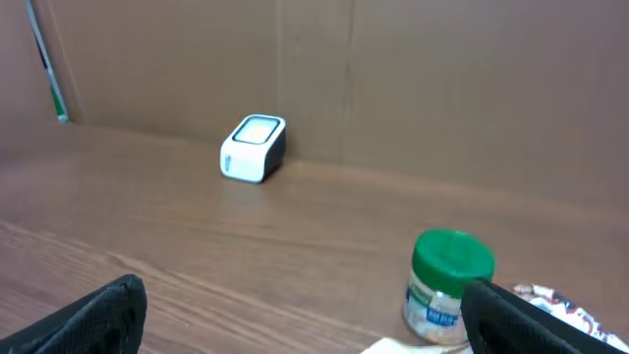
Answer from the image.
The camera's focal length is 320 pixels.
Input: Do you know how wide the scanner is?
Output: about 11.8 cm
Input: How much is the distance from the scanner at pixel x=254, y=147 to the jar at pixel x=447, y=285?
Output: about 38.6 cm
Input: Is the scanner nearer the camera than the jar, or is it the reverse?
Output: the jar
